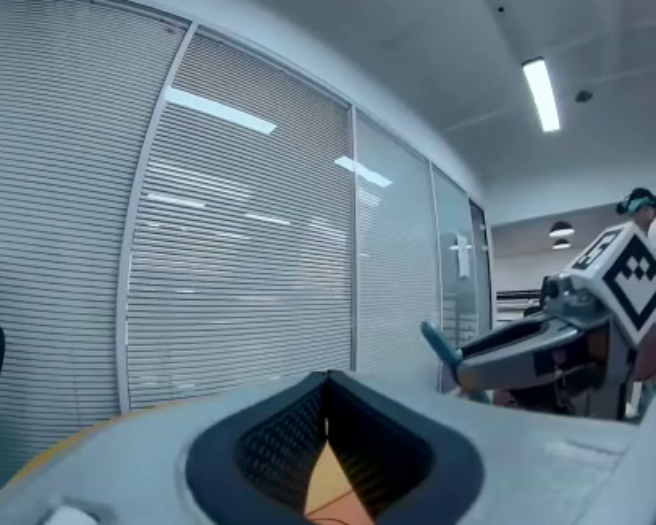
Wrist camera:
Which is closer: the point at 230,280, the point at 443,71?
The point at 230,280

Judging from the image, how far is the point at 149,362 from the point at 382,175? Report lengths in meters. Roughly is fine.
1.8 meters

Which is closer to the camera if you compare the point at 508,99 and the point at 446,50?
The point at 446,50

